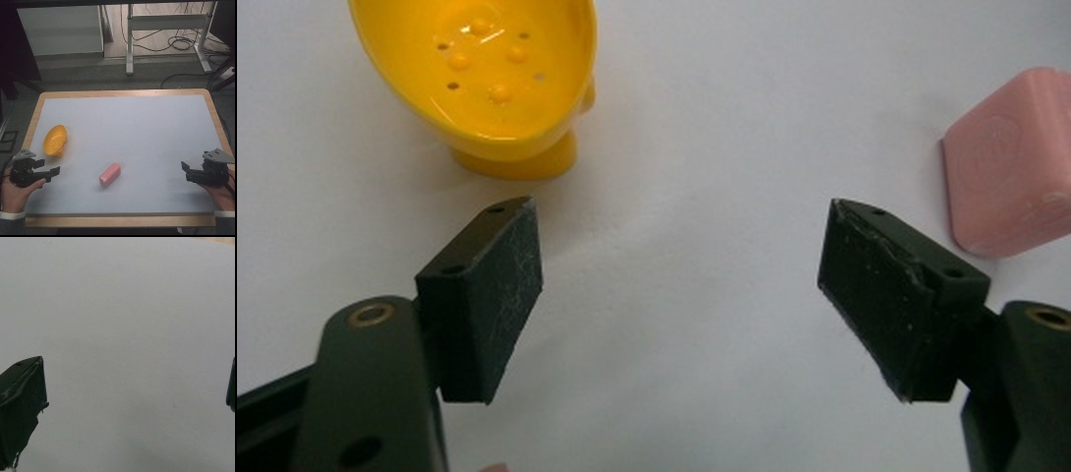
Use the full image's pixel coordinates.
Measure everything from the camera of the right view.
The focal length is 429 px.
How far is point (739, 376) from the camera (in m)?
0.153
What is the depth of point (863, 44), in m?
0.260
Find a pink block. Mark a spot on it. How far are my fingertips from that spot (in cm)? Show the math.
Where the fingertips would meet: pixel (691, 244), depth ≈ 11.2 cm
Pink block: pixel (1008, 164), depth ≈ 18.1 cm
Forward = object depth − fingertip depth = 18.1 − 11.2 = 6.9 cm
Right of the fingertips ≈ 14.2 cm
Down from the fingertips ≈ -3.3 cm
Straight-line distance = √(forward² + right² + down²) = √(6.9² + 14.2² + (-3.3)²) = 16.1 cm
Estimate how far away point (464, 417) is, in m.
0.130
